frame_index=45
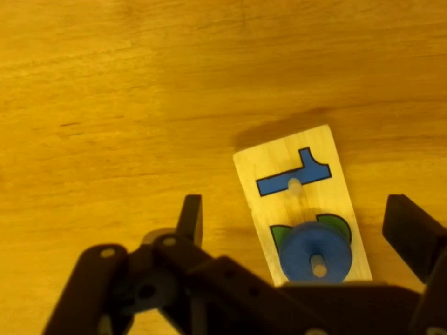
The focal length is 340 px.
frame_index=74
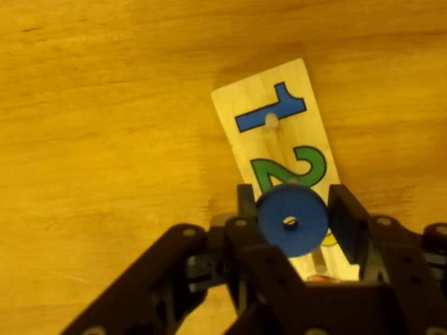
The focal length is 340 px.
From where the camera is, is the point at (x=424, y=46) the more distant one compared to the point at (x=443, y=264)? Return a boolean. True
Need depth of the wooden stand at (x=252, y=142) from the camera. 20.4 centimeters
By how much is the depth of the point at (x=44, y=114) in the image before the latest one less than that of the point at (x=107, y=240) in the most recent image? 3.5 centimeters
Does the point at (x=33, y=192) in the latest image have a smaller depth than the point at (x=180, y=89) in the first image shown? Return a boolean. False
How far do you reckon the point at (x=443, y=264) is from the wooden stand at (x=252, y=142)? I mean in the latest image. 11.8 centimeters
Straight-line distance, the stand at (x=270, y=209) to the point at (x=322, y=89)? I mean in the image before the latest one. 7.1 centimeters
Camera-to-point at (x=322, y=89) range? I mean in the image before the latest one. 18.2 centimeters
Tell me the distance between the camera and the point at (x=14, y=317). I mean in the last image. 27.7 centimeters
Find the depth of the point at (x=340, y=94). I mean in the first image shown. 18.2 centimeters
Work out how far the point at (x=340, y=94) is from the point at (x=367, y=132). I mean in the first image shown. 2.6 centimeters
